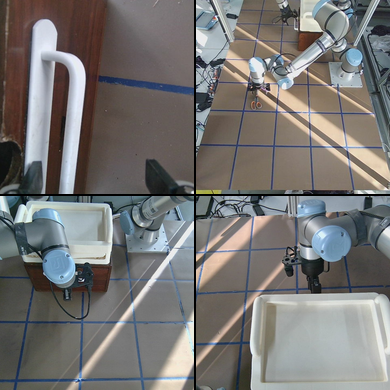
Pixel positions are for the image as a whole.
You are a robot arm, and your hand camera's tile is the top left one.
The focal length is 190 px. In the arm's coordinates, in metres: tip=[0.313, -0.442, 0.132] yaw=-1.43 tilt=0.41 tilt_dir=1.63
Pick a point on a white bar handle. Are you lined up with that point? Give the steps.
White bar handle: at (74, 120)
Where the gripper would land: (122, 130)
Offset right in the picture ≈ -0.007 m
Offset up in the picture ≈ 0.042 m
Picture right, in the arm's axes = (cos(yaw), sin(yaw)) = (cos(-1.43), sin(-1.43)) = (0.140, -0.990)
Picture up, in the arm's axes = (-sin(yaw), cos(yaw)) = (0.990, 0.140)
Move = offset right × picture right + offset up × picture up = -0.007 × (0.140, -0.990) + 0.042 × (0.990, 0.140) = (0.041, 0.013) m
New position = tip + move = (0.313, -0.442) + (0.041, 0.013) = (0.354, -0.429) m
Length of the move = √(0.041² + 0.013²) = 0.043 m
Lined up (within 0.02 m)? 0.043 ≥ 0.02, so no
